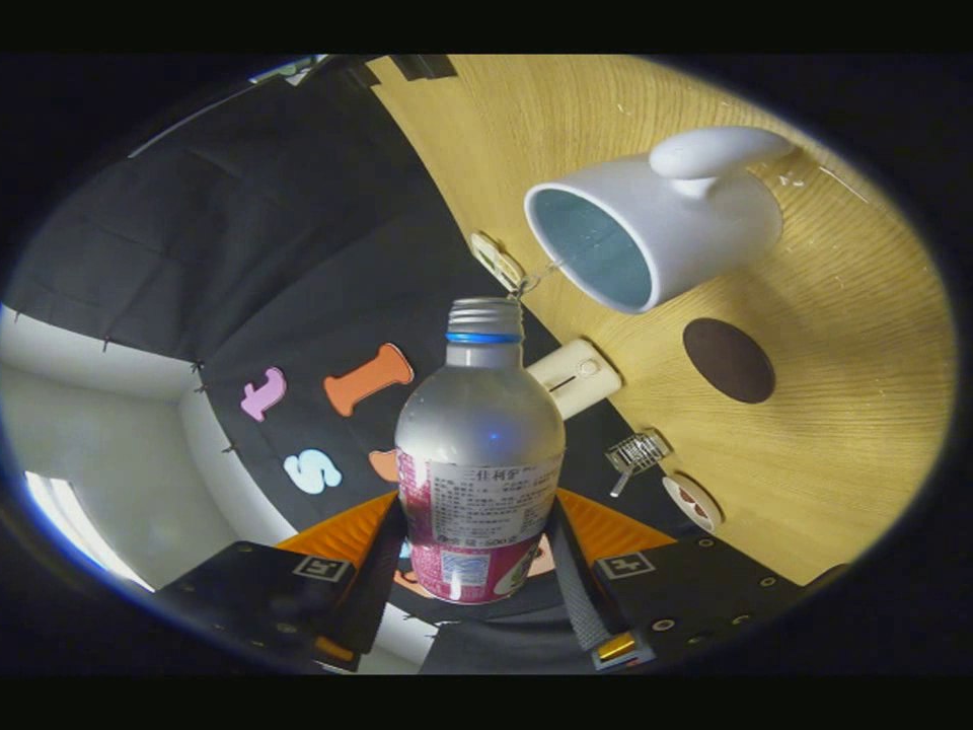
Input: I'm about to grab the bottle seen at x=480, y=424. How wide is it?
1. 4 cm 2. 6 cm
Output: 2. 6 cm
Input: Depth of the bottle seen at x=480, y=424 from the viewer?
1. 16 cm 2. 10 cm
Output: 2. 10 cm
